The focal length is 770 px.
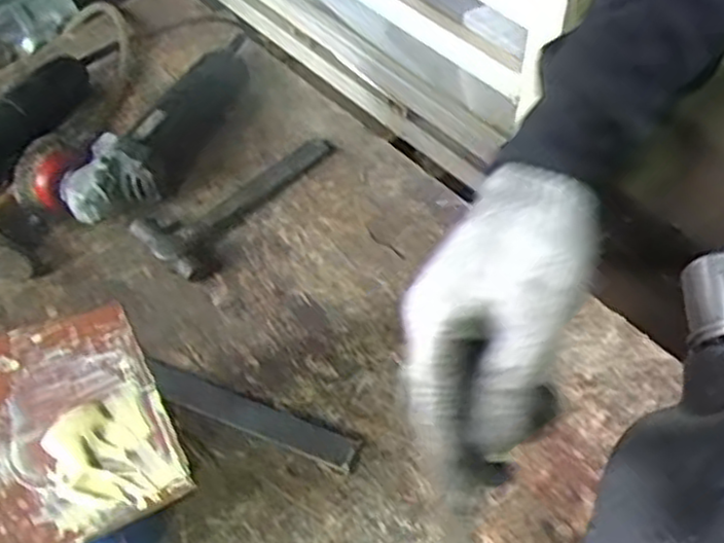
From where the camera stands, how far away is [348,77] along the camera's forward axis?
1.757 meters

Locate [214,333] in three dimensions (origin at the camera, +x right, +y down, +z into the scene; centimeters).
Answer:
(-14.4, 6.1, 76.0)

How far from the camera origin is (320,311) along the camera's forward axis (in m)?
0.758

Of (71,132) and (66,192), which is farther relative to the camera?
(71,132)

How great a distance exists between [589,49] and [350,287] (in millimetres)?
453

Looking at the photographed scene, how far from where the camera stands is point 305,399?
2.294 ft

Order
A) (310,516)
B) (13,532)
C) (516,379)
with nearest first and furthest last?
(516,379)
(13,532)
(310,516)

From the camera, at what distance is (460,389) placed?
0.330 m

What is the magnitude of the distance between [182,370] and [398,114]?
743mm

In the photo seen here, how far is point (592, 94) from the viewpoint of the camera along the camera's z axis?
350mm

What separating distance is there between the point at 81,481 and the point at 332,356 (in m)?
0.287

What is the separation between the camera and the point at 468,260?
1.091ft

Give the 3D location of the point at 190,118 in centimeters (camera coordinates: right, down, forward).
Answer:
(-19.6, -17.5, 88.9)

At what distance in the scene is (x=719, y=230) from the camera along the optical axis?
5.007ft

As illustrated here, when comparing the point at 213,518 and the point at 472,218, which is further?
the point at 213,518

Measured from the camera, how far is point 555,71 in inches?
14.05

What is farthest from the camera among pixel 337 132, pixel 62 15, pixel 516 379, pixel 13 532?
pixel 62 15

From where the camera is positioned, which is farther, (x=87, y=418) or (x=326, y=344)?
(x=326, y=344)

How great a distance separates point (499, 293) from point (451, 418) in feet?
0.185

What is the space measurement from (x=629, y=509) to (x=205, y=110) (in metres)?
0.674

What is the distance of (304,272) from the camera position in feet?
2.593

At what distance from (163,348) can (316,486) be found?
8.20 inches

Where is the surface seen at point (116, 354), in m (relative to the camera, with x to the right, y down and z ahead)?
(-0.171, 0.058, 0.545)
